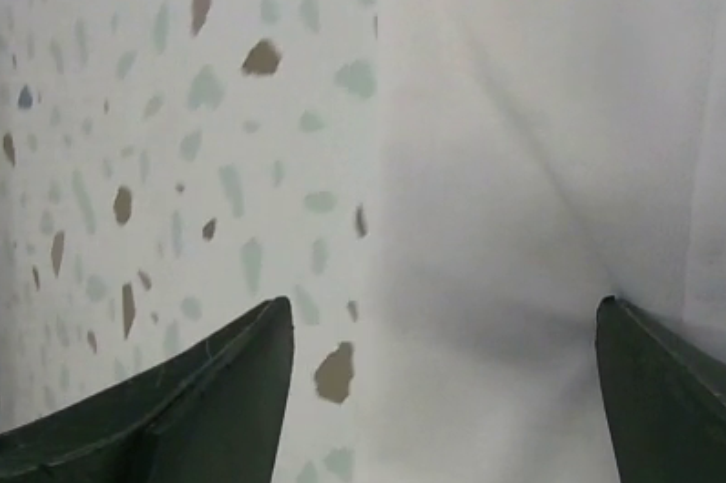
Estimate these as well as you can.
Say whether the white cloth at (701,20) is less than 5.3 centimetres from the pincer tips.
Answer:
No
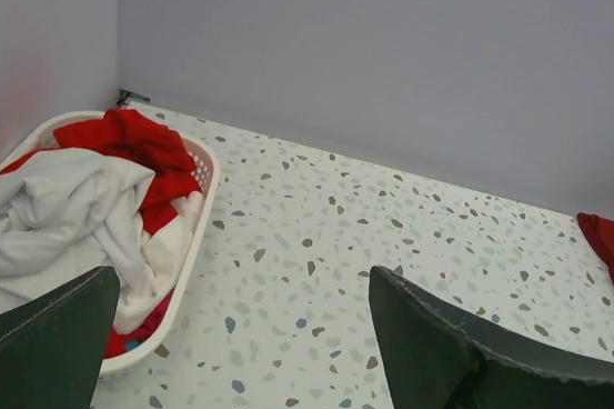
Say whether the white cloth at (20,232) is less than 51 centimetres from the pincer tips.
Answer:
Yes
